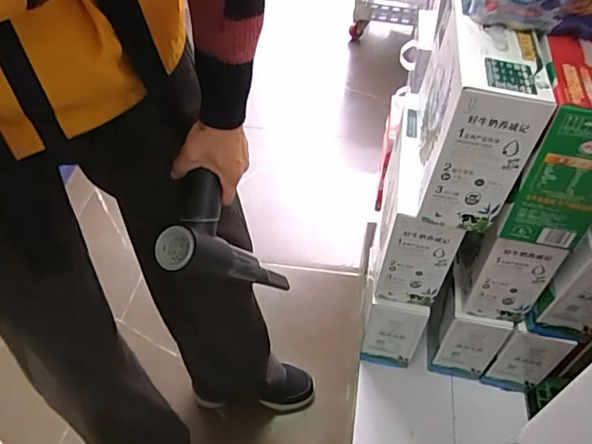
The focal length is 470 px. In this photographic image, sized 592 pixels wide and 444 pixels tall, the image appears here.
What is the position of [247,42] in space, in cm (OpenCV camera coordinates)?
(-4.7, -17.7, 48.7)

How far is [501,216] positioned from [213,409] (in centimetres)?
70.5

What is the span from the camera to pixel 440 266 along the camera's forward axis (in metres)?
0.737

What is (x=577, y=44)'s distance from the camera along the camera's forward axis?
0.581 metres

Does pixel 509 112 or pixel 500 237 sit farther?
pixel 500 237

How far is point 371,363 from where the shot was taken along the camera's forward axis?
947 mm

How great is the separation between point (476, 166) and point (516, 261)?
194mm

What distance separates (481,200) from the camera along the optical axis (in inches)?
24.23

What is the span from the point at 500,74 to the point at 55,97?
452mm

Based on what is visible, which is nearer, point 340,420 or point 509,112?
point 509,112

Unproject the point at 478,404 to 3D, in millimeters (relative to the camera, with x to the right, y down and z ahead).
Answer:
(395, 396, 981)

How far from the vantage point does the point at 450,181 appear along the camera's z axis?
0.606 m

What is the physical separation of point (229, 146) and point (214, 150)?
1.8 centimetres

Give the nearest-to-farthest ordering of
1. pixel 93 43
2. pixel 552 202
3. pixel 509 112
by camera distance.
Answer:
pixel 93 43 → pixel 509 112 → pixel 552 202

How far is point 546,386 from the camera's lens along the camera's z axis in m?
0.880

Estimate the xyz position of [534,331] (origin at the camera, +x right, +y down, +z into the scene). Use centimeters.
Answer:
(40.3, 18.6, 76.9)

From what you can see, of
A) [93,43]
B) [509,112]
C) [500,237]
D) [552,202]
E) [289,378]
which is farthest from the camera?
[289,378]

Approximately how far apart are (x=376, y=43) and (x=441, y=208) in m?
2.330

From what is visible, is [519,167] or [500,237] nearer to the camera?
[519,167]

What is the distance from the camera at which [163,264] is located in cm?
53.4

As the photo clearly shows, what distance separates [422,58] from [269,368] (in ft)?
2.223

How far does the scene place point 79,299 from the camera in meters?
0.588

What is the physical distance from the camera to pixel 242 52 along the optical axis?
1.599 ft
